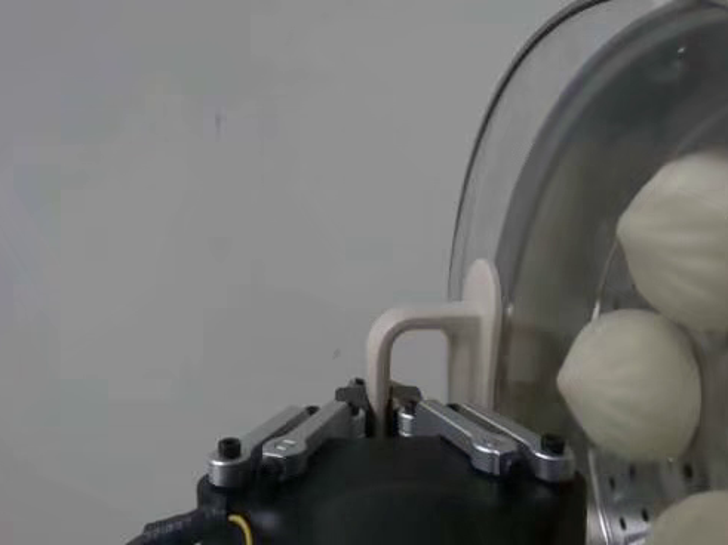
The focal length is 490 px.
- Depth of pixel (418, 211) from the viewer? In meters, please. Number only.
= 0.491
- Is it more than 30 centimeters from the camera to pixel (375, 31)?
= yes
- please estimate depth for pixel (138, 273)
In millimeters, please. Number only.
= 493
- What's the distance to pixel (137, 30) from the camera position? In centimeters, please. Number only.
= 47.6
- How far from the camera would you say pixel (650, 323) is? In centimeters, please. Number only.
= 24.7
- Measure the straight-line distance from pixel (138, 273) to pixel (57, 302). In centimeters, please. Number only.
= 9.4
